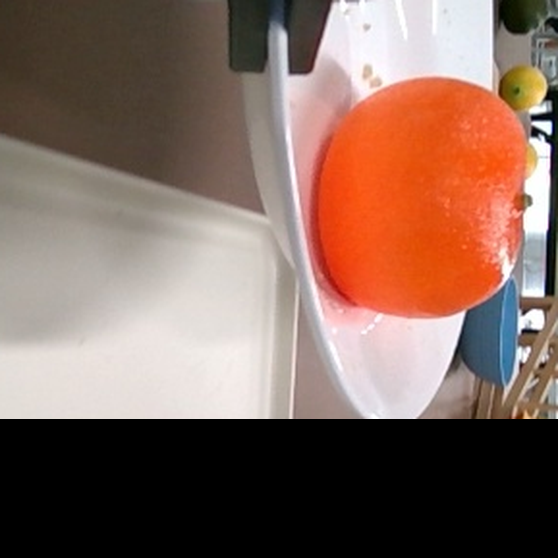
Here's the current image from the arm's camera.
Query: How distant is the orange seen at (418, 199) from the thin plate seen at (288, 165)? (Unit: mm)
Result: 57 millimetres.
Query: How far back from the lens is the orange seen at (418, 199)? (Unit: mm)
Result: 196 millimetres.
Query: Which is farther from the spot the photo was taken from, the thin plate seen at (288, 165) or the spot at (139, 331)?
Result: The spot at (139, 331).
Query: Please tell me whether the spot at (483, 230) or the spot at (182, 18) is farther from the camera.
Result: The spot at (182, 18).
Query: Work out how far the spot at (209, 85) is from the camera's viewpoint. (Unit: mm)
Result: 369 millimetres.
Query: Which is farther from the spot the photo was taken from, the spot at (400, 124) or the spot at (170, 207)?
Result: The spot at (170, 207).
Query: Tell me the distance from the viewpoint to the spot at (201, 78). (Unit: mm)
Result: 363 millimetres.
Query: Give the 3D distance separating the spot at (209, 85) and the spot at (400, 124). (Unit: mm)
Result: 183 millimetres.
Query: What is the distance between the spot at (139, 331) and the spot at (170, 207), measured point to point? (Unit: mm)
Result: 57 millimetres.
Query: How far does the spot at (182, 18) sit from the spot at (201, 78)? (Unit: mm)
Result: 30 millimetres.
